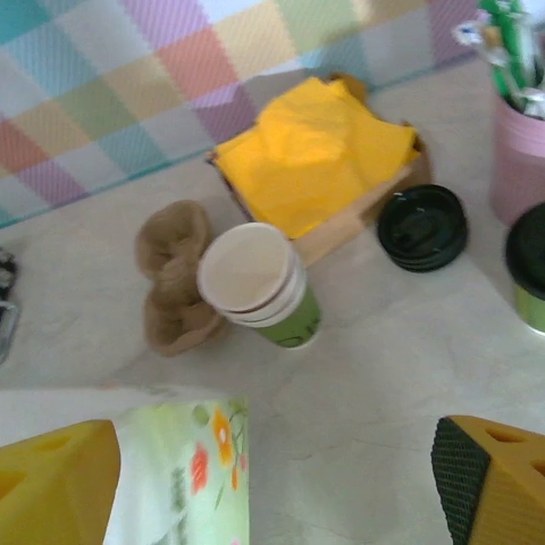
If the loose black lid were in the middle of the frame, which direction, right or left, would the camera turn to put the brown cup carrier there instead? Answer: left
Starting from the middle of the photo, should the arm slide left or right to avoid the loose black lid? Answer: left
